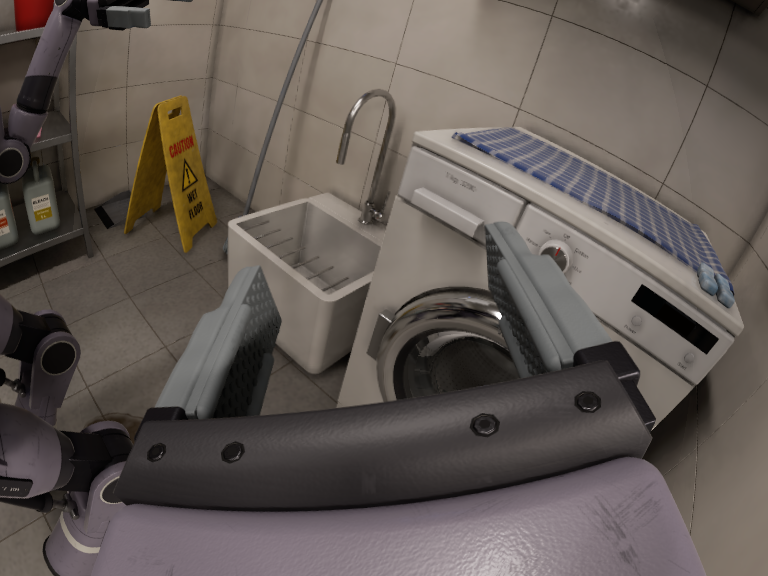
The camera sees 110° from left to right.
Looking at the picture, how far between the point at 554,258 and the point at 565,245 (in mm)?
25

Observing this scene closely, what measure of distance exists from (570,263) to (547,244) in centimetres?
4.3

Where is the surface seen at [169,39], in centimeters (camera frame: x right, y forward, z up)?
(-104.1, 147.3, 120.5)

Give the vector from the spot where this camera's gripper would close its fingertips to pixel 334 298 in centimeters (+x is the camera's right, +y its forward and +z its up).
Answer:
(-13.1, 91.6, -3.3)

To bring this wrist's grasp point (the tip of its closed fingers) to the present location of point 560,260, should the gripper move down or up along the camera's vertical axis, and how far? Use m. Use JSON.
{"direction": "up", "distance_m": 0.034}

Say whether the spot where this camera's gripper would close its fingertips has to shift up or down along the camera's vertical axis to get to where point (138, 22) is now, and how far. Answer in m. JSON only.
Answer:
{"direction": "up", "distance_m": 0.351}

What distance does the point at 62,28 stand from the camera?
15.31 inches

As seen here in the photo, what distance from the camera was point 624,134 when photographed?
34.09 inches

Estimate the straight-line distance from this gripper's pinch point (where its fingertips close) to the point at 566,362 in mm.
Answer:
88

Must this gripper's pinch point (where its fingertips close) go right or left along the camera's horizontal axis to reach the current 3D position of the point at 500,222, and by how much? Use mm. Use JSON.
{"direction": "right", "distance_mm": 45}

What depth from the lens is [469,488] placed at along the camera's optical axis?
51mm

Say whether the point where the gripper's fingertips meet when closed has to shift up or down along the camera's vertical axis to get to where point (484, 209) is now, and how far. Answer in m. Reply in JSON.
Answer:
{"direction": "up", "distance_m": 0.116}

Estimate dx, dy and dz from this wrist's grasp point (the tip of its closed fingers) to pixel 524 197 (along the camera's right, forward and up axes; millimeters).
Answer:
(209, 396, 128)

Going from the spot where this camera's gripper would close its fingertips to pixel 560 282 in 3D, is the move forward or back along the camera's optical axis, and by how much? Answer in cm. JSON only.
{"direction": "back", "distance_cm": 5.1}

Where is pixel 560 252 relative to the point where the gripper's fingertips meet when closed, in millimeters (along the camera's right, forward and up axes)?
(252, 369, 45)

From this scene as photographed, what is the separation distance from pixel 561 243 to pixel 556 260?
26 mm

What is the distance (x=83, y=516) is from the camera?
0.452 metres

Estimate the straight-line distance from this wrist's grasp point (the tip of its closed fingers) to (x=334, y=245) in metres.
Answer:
1.345

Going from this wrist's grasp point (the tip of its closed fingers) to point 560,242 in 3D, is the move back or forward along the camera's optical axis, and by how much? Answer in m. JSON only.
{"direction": "forward", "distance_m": 0.376}

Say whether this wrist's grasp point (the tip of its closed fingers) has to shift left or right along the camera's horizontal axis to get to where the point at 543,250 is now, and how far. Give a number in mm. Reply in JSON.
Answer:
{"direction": "right", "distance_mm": 231}
